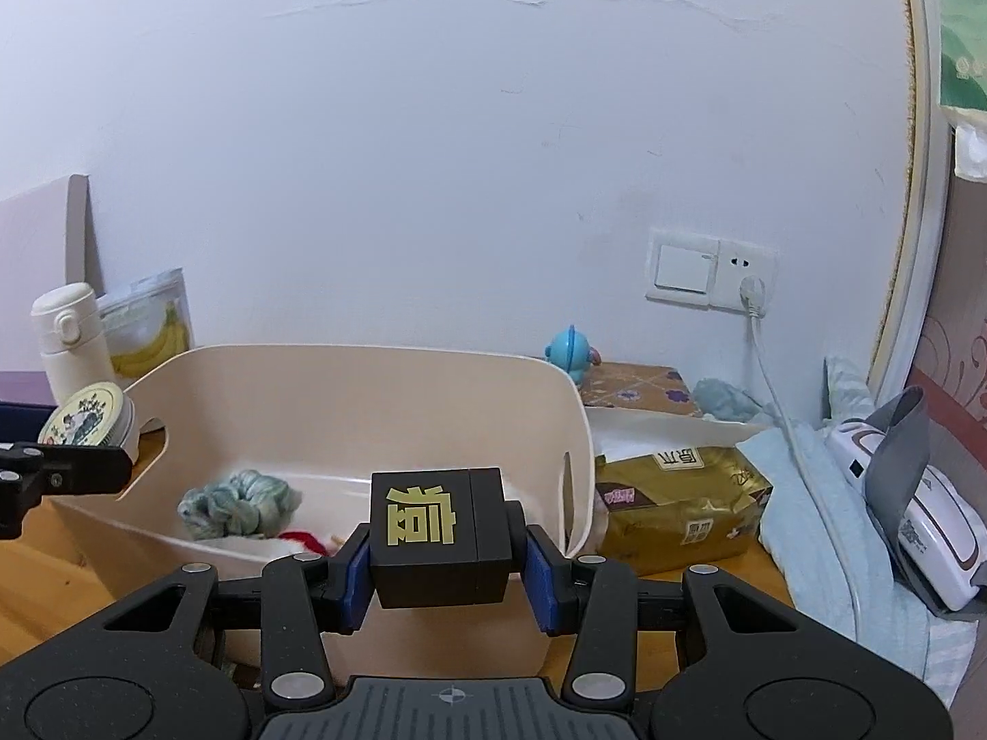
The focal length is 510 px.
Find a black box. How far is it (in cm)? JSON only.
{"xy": [439, 525], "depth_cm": 12.8}
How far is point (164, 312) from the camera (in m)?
0.464
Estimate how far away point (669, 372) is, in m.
0.596
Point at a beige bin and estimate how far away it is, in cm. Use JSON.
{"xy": [321, 418], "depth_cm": 38.5}
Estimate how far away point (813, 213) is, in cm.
48.5
